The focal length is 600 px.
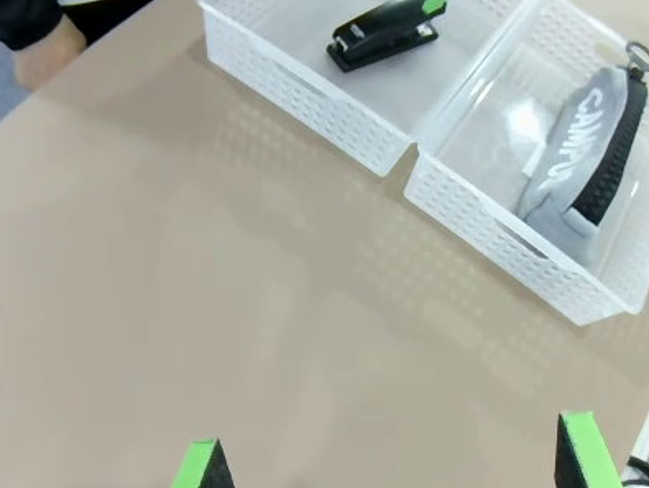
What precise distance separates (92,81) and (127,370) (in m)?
0.258

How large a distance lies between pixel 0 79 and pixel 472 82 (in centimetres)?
153.0

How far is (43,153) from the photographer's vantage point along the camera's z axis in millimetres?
451

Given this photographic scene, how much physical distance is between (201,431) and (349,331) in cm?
13.1

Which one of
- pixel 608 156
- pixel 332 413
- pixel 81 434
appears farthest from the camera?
pixel 608 156

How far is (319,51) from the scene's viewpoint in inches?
21.44

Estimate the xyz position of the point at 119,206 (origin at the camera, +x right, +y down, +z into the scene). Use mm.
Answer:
(-159, -30, 445)

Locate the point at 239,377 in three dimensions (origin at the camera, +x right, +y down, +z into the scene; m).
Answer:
(-0.060, 0.093, 0.410)

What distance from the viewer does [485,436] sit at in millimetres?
426

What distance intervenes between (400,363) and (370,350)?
2.5 cm

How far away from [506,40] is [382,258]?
0.838 feet

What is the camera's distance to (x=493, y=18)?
2.011ft

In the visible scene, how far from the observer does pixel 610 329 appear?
1.600 feet

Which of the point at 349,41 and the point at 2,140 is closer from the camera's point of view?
the point at 2,140

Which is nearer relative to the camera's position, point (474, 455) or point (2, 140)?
point (474, 455)

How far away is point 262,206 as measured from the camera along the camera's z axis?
46.9 cm

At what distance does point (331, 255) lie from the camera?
0.464 metres

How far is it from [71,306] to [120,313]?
3.8 centimetres

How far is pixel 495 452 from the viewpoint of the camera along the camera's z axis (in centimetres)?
42.2

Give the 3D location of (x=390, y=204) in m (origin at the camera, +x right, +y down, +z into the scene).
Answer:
(0.055, -0.033, 0.493)

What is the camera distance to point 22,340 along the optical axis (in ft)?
1.272

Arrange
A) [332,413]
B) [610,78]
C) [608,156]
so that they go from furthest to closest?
[610,78] > [608,156] > [332,413]

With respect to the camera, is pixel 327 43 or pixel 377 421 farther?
pixel 327 43
